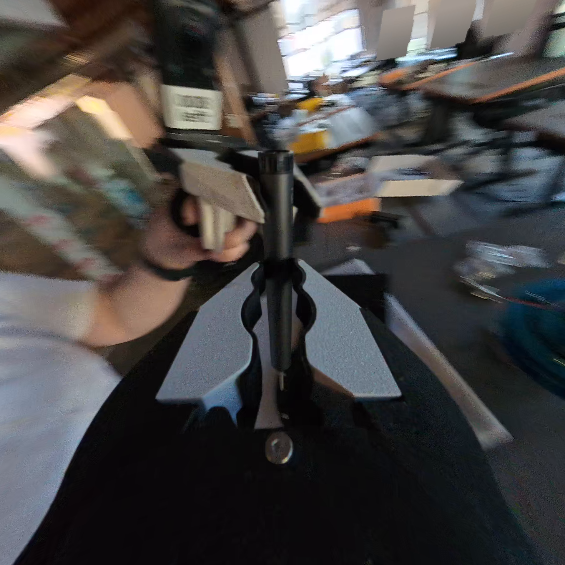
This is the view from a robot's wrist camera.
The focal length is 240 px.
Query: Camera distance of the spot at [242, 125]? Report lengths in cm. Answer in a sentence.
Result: The distance between the lens and the spot at [242, 125] is 292 cm.
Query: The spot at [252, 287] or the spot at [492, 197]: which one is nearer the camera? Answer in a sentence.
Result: The spot at [252, 287] and the spot at [492, 197] differ in depth, and the closer of them is the spot at [252, 287].
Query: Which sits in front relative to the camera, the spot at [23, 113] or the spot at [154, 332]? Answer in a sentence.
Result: In this photo, of the spot at [23, 113] and the spot at [154, 332], the one closer to the camera is the spot at [154, 332].
